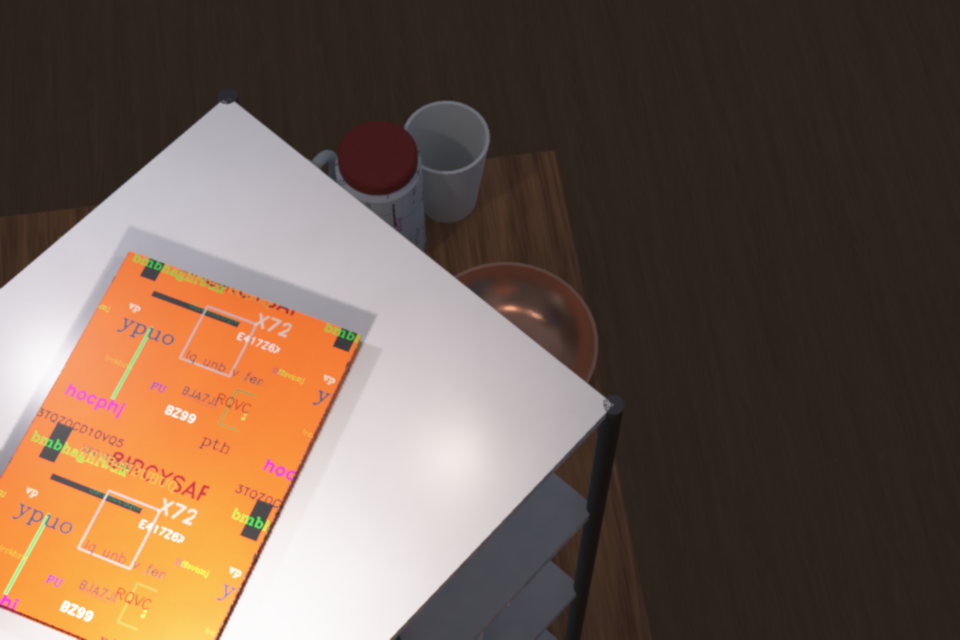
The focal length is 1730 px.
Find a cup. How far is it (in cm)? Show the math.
Position in the image: (449, 149)
Edges: (439, 101), (466, 215)
Size in the image = √((466 - 439)² + (215 - 101)²) = 117 px
Physical size ≈ 10.9 cm
Depth = focal length × physical size / size in the image = 1730 × 10.9 / 117 = 161.2 cm
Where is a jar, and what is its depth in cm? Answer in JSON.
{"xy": [385, 176], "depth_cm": 141.2}
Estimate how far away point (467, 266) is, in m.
1.55
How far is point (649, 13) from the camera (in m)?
2.81
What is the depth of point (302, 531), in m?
0.92
